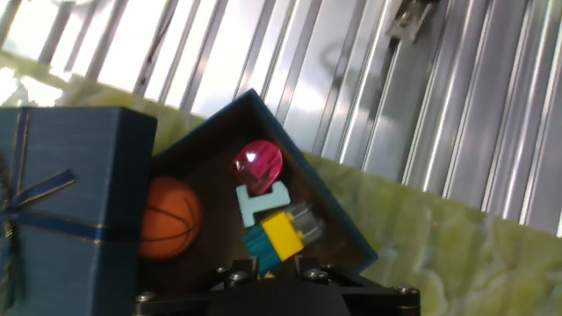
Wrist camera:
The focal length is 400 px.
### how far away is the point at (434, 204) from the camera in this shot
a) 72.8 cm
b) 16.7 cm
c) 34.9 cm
c

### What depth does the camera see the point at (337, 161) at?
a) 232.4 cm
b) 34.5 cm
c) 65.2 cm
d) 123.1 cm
b

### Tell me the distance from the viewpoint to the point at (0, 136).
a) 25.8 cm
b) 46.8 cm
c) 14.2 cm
a

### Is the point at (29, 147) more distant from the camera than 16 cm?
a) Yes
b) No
a

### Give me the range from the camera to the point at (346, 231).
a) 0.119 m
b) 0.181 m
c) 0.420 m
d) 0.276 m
d

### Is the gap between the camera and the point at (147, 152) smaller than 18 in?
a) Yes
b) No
a

